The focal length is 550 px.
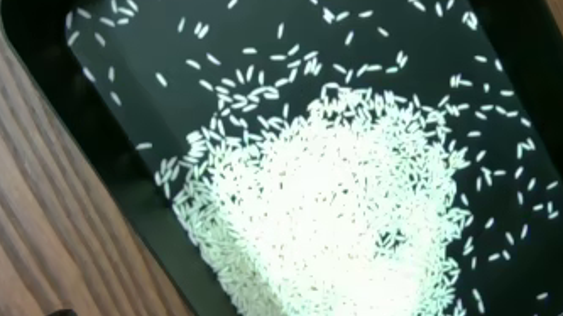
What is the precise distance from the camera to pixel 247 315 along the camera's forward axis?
0.246 meters

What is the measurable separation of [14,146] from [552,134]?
23.9 centimetres

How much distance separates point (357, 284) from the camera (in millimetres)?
252

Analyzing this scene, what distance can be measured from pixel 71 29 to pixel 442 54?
161mm

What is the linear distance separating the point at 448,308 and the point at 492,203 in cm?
5.5

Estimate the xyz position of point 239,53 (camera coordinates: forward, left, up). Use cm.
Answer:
(24.2, 1.7, 4.5)

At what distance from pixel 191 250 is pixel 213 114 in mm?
59

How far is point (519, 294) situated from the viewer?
264 mm

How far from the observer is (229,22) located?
241 mm

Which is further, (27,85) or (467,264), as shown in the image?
(467,264)

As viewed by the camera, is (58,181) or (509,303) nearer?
(58,181)

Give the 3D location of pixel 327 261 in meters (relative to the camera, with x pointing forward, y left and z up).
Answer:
(0.250, -0.021, -0.047)

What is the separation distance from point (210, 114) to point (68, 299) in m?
0.098

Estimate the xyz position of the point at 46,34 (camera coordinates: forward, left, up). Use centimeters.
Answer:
(22.8, 9.1, 4.9)

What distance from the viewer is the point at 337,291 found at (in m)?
0.251

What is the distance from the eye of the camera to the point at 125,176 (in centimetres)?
23.1

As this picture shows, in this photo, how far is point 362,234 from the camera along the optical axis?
0.251 m

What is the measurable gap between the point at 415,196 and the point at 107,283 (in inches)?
5.52

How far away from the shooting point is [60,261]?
24.3 centimetres

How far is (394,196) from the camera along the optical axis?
0.827 ft

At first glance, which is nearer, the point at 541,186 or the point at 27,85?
the point at 27,85
